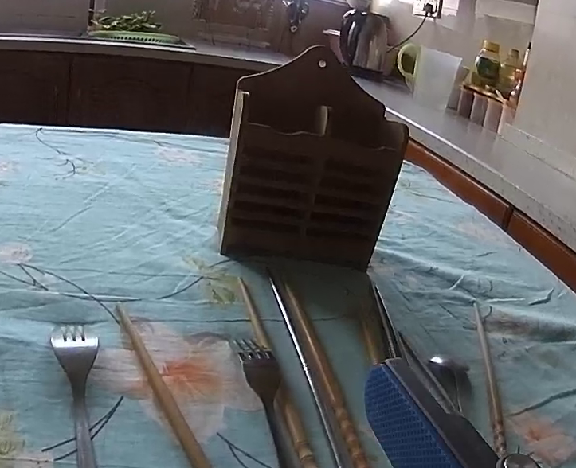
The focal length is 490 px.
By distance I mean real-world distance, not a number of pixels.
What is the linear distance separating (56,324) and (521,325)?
15.68 inches

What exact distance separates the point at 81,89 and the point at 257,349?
1.171 meters

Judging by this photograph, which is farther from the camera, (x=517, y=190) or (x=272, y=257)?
(x=517, y=190)

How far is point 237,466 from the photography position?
247mm

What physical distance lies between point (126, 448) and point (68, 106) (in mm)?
1235

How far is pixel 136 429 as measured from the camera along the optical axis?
0.254m

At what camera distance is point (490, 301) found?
0.474 meters

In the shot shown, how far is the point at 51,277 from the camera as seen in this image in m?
0.353

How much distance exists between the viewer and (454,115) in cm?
145.0

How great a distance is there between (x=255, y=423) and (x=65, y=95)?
48.25 inches

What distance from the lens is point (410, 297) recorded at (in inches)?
17.93

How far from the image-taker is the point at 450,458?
0.260 ft

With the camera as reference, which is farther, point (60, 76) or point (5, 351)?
point (60, 76)

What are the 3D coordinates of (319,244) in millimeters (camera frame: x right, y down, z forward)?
(29, 10, 471)

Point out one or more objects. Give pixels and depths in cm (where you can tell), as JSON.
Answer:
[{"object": "brown wooden utensil holder", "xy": [309, 189], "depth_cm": 44.3}, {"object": "sink", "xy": [78, 29]}]

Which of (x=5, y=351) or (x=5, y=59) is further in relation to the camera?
(x=5, y=59)

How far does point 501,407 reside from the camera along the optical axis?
0.327m

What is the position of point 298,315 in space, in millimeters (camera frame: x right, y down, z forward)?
(9, 62, 391)
